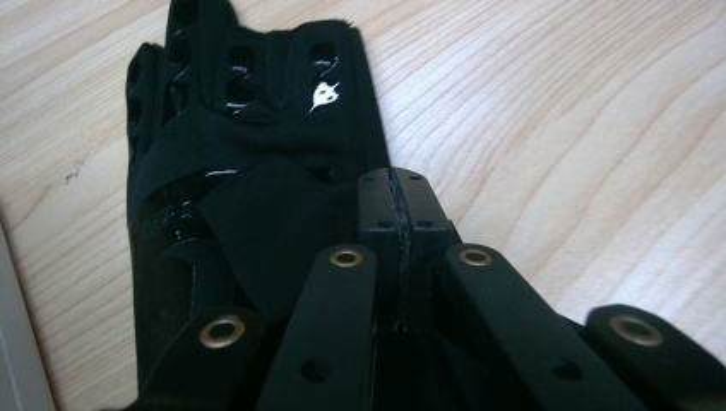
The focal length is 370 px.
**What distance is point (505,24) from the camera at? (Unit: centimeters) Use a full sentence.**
The camera is separated from point (505,24) by 15.5 centimeters.

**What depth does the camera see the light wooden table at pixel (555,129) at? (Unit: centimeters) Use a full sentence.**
In this image, the depth of the light wooden table at pixel (555,129) is roughly 13.8 centimeters.

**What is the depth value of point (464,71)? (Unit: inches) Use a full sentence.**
The z-distance from the camera to point (464,71) is 5.9 inches.

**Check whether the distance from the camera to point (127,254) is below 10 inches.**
Yes

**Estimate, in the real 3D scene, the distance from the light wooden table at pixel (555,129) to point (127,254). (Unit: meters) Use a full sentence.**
distance from the light wooden table at pixel (555,129) to point (127,254) is roughly 0.162 meters

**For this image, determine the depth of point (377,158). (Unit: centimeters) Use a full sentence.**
From where the picture was taken, point (377,158) is about 12.5 centimeters away.

